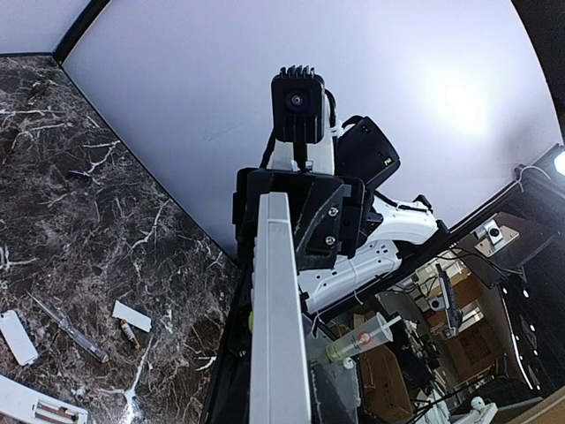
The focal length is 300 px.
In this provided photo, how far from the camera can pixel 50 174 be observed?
385mm

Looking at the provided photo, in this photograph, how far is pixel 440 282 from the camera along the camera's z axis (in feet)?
2.181

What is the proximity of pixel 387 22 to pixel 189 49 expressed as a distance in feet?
1.419

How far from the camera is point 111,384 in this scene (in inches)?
11.37

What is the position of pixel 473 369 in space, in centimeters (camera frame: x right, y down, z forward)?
(345.1, 271.4, 399.2)

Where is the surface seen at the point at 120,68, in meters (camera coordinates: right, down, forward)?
(-0.366, -0.342, 0.598)

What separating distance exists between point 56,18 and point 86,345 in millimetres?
672

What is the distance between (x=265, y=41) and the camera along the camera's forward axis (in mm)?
564

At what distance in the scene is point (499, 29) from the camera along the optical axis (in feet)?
1.600

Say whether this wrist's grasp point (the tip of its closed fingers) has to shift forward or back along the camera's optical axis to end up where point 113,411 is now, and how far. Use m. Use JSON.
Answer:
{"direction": "back", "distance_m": 0.030}

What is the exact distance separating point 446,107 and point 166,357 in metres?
0.736

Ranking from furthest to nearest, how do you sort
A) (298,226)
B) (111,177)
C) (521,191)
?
(521,191)
(111,177)
(298,226)

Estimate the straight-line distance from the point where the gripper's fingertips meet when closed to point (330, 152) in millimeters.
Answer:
178

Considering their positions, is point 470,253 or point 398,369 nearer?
point 470,253

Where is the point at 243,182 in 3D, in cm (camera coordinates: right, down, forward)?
(-2.4, -2.3, 22.3)

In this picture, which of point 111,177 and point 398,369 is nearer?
point 111,177

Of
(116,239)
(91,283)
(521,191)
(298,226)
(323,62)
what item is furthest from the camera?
(521,191)

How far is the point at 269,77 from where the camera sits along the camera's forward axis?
23.43 inches

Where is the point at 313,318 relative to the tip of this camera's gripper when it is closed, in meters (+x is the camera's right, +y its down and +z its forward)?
(0.109, 0.247, 0.738)

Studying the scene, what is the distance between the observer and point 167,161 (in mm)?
683

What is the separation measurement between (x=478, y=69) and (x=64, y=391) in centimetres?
93.0

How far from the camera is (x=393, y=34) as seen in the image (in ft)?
1.752

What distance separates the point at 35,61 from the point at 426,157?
91.3 cm

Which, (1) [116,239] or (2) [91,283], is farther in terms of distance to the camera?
(1) [116,239]

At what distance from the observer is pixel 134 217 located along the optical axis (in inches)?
19.98

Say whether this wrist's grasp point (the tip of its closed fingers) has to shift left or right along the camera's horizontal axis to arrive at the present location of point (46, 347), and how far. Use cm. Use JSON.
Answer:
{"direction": "left", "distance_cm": 25.9}

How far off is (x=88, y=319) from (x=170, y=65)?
538mm
